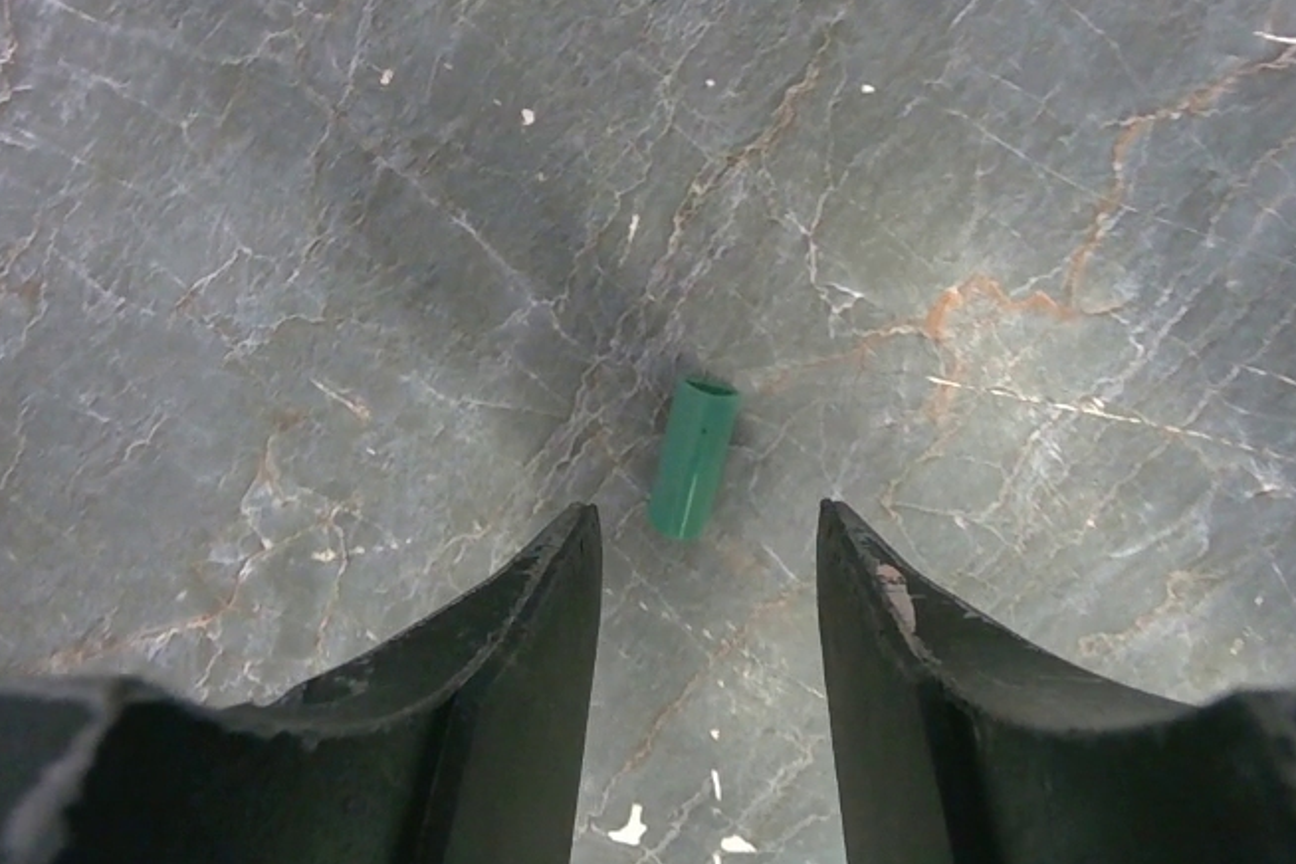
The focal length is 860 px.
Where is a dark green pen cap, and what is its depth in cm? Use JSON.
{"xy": [702, 403], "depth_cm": 16.3}
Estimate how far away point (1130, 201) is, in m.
0.166
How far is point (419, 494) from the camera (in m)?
0.173
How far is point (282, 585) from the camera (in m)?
0.176
